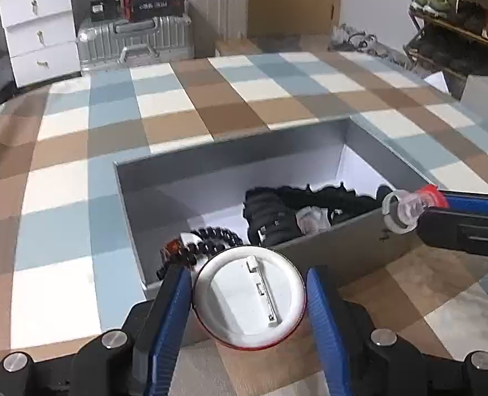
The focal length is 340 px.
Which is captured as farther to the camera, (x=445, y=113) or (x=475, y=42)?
(x=475, y=42)

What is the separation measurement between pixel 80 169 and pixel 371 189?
0.836 ft

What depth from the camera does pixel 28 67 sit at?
4.152 ft

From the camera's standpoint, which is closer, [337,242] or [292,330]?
[292,330]

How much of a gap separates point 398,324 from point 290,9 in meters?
2.264

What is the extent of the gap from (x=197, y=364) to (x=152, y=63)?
1.307 meters

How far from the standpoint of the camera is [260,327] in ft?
0.378

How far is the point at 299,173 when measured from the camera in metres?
0.265

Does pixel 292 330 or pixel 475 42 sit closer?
pixel 292 330

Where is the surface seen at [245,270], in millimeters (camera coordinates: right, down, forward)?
(0, 27, 127)

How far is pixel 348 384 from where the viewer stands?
67 millimetres

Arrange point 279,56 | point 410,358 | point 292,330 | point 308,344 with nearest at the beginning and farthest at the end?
point 410,358, point 292,330, point 308,344, point 279,56

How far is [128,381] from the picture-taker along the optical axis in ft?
0.225

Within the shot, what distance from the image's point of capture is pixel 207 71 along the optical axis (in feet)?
1.577

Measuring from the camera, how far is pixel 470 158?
0.342 m

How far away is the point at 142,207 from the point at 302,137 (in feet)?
0.409

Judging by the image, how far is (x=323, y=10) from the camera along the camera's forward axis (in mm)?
2093

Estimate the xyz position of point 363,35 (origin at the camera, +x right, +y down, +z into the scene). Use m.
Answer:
(0.735, -1.002, 1.846)

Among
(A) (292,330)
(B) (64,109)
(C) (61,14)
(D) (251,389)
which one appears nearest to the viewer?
(A) (292,330)

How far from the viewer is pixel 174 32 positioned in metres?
1.225

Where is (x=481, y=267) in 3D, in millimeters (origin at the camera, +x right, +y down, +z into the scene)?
(189, 57, 221)

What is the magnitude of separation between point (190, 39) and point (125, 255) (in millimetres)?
1267

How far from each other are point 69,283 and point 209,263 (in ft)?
0.431
